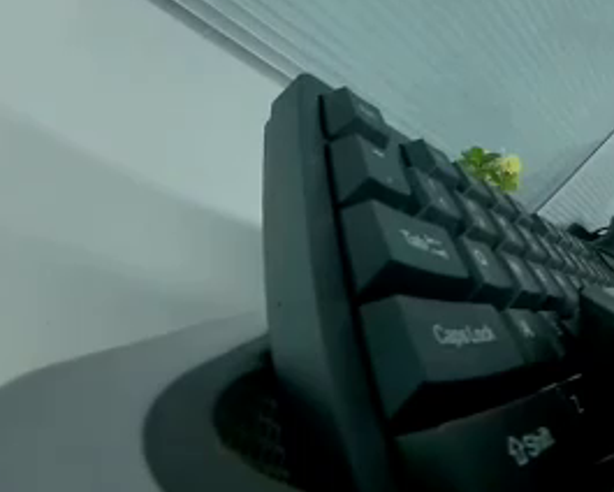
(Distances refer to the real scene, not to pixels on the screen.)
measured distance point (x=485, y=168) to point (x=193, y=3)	502 millimetres
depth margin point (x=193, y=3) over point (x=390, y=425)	321 millimetres
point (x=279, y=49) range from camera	449 millimetres
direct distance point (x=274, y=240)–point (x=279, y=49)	432 millimetres
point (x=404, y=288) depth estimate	82 millimetres
